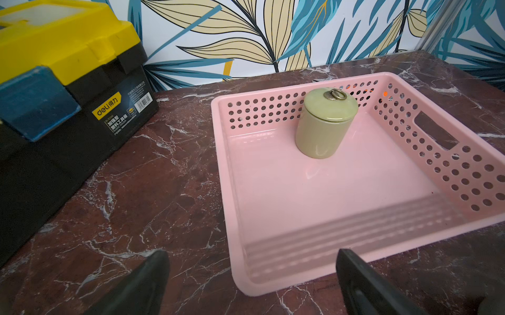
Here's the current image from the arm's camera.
**gripper aperture needed for the tea canister at x=330, y=107? Answer in mm.**
73

